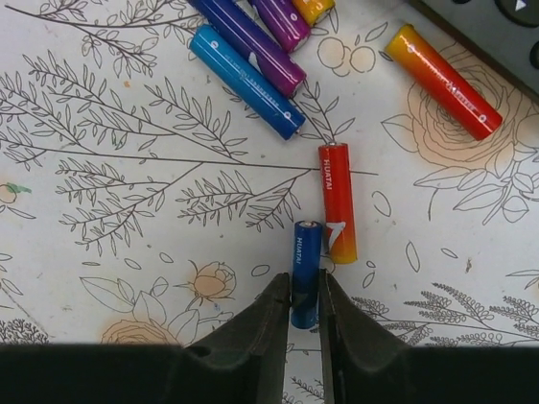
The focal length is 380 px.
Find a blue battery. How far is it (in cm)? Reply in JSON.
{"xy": [209, 47], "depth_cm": 11.6}
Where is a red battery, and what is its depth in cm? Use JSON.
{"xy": [333, 154], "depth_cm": 12.5}
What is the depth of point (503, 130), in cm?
12.6
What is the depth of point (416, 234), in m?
0.141
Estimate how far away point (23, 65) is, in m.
0.133
